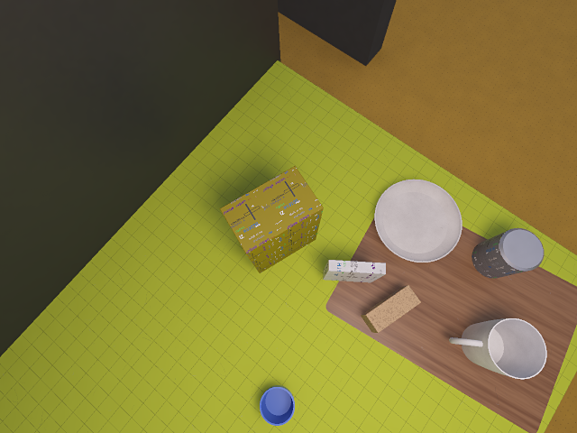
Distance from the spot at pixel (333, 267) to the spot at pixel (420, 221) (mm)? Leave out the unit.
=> 253
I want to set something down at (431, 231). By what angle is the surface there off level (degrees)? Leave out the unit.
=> 0
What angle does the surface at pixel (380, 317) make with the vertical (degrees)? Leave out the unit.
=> 90
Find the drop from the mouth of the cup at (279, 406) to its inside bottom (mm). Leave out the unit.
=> 41
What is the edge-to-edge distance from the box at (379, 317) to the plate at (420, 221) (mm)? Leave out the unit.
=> 51
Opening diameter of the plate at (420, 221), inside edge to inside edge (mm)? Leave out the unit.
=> 166
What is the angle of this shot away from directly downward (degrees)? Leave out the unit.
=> 16
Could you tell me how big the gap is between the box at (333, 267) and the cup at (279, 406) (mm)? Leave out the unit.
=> 202
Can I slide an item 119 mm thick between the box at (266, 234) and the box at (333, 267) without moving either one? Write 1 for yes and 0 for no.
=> 0
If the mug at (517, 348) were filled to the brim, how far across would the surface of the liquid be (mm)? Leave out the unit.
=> 86
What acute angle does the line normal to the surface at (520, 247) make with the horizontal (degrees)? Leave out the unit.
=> 90
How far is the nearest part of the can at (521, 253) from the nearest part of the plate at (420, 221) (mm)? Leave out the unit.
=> 37
